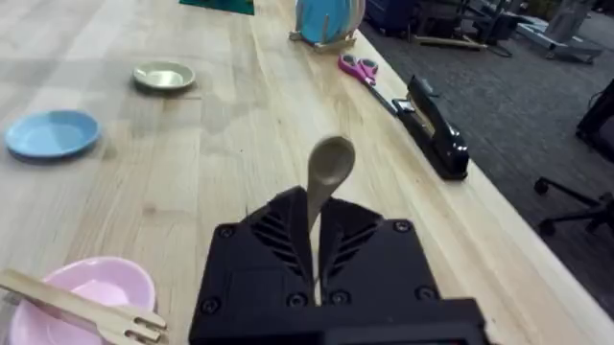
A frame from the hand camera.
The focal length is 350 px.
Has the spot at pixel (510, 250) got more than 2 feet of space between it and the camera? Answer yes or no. No.
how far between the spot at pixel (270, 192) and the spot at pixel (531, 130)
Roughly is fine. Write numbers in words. Ten feet.
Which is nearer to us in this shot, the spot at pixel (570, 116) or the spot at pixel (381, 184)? The spot at pixel (381, 184).
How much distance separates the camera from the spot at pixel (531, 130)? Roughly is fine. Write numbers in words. Nine feet.
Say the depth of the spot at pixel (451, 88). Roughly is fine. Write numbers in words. Ten feet.
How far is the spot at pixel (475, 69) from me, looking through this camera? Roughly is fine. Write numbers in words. Twelve feet.
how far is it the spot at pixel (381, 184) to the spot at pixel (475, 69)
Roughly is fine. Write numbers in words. Twelve feet.
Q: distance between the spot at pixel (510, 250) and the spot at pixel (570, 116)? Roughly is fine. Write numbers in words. Eleven feet.
